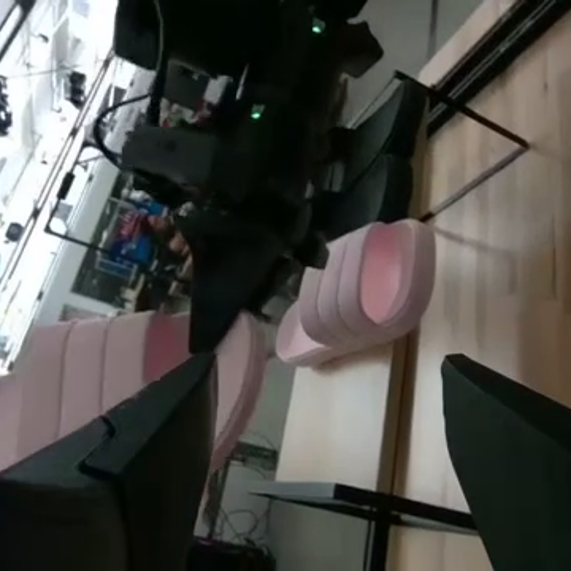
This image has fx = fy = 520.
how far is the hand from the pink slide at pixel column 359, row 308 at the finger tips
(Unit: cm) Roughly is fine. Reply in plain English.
The gap from the gripper tips to the pink slide at pixel column 359, row 308 is around 29cm.
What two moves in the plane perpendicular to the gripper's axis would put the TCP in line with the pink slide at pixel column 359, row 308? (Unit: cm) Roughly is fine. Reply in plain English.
The in-plane displacement from the gripper axis to the pink slide at pixel column 359, row 308 amounts to 4cm to the right and 9cm down.
